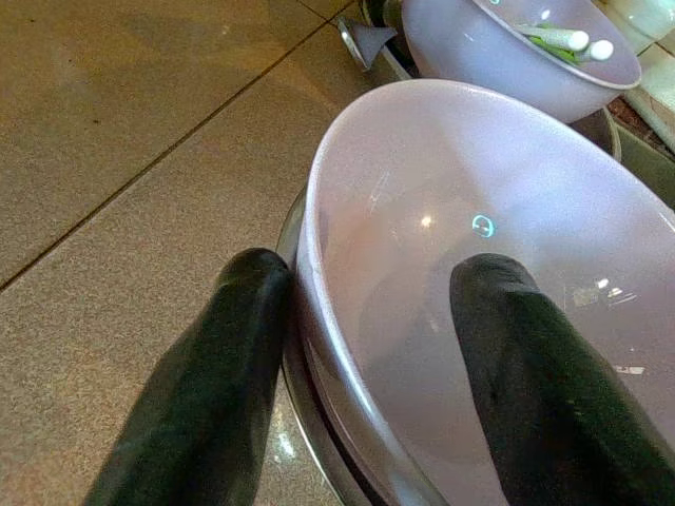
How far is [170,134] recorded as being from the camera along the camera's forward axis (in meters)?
0.169

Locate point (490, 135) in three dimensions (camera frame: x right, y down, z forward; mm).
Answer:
(53, -41, 148)

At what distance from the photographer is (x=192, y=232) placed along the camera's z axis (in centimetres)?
15.1

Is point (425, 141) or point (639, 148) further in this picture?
point (639, 148)

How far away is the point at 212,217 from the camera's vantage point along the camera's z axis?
157 millimetres

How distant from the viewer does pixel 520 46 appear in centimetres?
17.7

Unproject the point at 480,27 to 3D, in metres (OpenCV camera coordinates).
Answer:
(0.061, -0.098, 0.183)

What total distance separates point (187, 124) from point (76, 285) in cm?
8.0

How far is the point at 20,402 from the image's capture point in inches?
4.29

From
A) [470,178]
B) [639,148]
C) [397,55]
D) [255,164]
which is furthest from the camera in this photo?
[639,148]

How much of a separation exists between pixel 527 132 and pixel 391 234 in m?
0.060

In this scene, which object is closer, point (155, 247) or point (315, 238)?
point (315, 238)

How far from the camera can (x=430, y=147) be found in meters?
0.143

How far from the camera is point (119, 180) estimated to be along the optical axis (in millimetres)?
150

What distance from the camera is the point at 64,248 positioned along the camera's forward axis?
0.433 ft

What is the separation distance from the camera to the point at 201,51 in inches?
7.86

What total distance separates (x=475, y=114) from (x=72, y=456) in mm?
156

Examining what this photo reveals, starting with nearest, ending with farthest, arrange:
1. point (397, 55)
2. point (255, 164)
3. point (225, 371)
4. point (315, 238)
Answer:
point (225, 371) → point (315, 238) → point (255, 164) → point (397, 55)

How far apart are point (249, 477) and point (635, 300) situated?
149 millimetres

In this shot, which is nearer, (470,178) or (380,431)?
(380,431)

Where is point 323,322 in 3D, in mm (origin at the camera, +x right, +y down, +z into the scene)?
(-3, 12, 73)

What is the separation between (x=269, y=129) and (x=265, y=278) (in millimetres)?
124
